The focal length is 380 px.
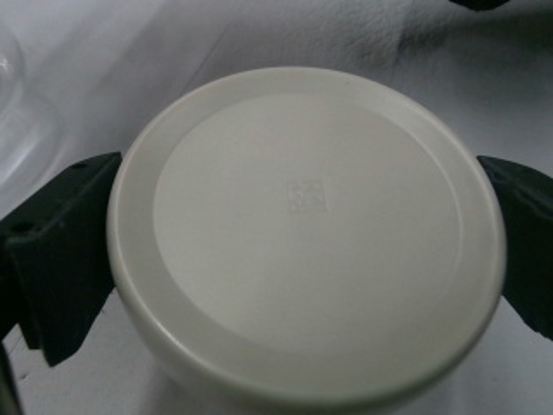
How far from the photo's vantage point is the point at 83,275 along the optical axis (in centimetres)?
7.2

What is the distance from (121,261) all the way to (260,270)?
0.026 metres

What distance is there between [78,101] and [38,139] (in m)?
0.025

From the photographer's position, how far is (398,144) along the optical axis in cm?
8.6

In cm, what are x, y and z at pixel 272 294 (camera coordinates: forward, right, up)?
(6.8, -0.1, -1.6)

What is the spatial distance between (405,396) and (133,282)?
49 millimetres

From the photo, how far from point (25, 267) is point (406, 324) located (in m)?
0.065

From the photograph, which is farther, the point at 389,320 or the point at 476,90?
the point at 476,90

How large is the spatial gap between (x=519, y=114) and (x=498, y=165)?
0.117m

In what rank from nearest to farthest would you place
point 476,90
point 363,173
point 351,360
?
1. point 351,360
2. point 363,173
3. point 476,90

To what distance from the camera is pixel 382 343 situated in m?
0.063

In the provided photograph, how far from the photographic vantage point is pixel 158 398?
11.1 cm

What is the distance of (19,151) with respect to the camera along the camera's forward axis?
15.3 cm

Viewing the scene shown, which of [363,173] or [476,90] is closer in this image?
[363,173]

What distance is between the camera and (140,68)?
18.0cm

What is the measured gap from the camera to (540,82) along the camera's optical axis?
0.189 meters

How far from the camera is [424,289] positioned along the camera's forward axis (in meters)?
0.069

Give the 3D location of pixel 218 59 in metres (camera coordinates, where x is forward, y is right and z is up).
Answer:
(0.185, -0.029, 0.073)

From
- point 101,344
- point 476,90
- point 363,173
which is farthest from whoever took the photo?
point 476,90

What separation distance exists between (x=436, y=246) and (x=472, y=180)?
1.9 cm

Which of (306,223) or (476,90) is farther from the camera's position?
(476,90)

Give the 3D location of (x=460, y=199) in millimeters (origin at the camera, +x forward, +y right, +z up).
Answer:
(79, 39, 2)

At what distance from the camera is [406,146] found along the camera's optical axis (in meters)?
0.086
